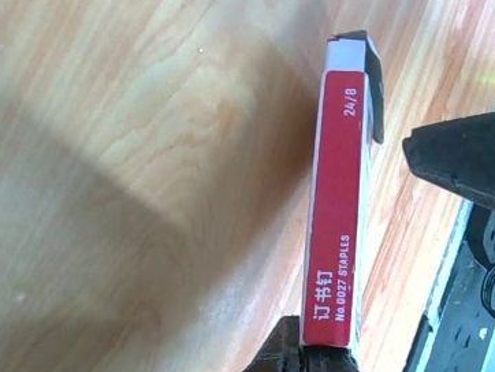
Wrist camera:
the box at pixel (x=350, y=108) est. width (inches) ... 0.5
viewer distance to the box at pixel (x=350, y=108) (inches) ... 5.4
